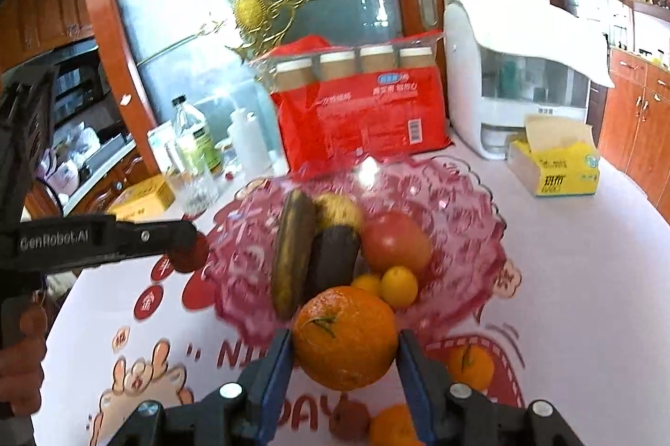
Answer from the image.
Q: Suppose I mirror this picture across its horizontal axis. Would the yellow tissue box at (558, 162) then appear on the right or left?
A: Right.
Q: Would moving the small yellow citrus at (399, 286) a bit to the right, as the camera sees it, bring it sideways closer to the white appliance at (519, 56)?
A: Yes.
Q: Imagine wiping the image blank with a sideways stroke beginning at the left border. Does the white appliance at (519, 56) vanish ahead of the centre point?
A: No.
